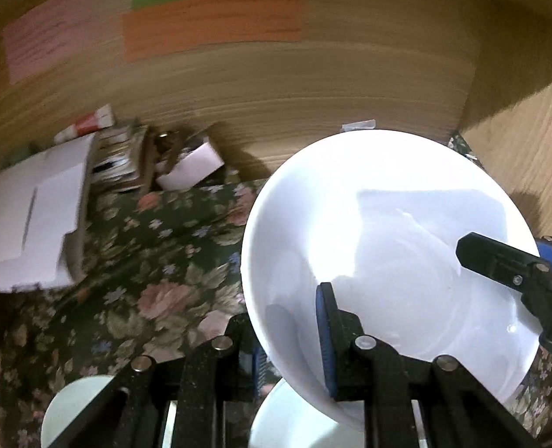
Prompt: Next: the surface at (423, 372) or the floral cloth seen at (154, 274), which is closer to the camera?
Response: surface at (423, 372)

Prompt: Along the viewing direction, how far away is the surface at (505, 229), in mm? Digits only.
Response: 106

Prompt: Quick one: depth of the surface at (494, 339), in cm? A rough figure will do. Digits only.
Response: 9

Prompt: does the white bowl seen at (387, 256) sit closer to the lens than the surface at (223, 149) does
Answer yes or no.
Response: Yes

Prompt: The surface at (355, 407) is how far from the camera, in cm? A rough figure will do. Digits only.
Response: 7

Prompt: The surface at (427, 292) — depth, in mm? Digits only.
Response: 129

